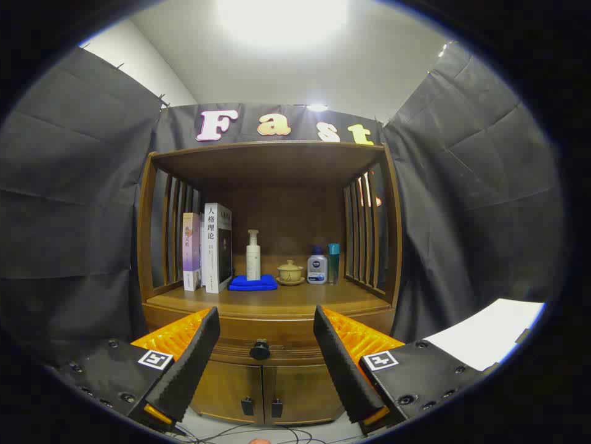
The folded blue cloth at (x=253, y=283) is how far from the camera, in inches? approximately 20.2 inches
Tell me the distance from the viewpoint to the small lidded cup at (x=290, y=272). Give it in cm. approximately 56.4 centimeters
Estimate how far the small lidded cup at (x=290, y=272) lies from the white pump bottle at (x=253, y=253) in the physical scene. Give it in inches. approximately 5.0 inches
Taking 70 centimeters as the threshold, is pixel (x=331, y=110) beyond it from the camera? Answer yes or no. yes
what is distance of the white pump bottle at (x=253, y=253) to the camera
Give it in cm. approximately 57.8 centimeters
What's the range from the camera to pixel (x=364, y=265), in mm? approximately 539 millimeters
